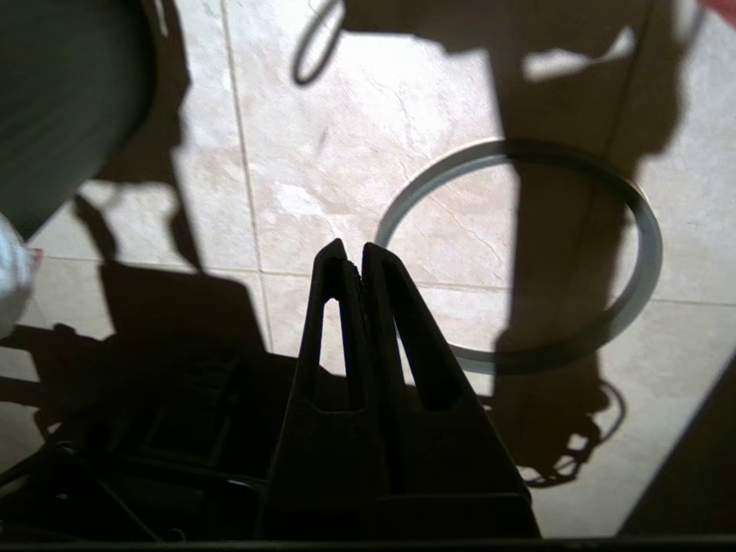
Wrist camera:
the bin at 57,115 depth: 0.271 metres
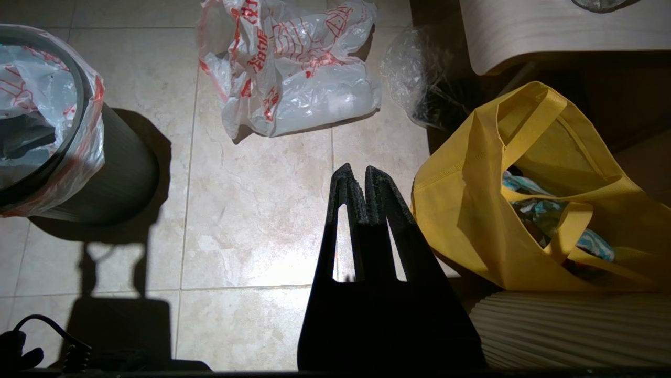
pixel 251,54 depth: 0.519 metres
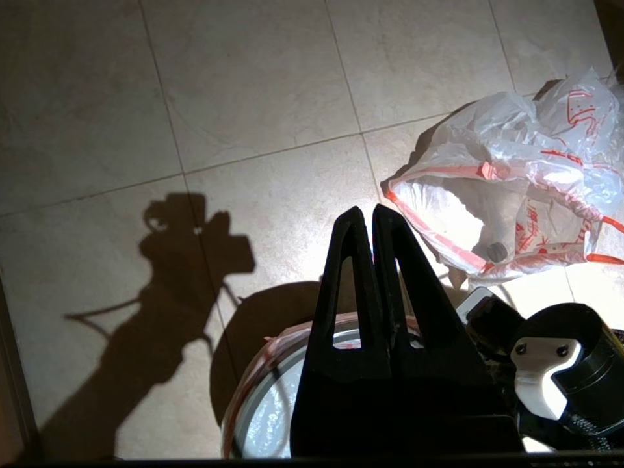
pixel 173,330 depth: 0.679 metres
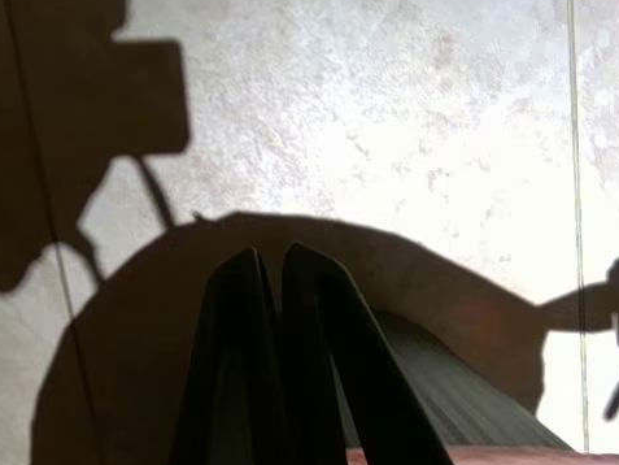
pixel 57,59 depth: 0.460 metres
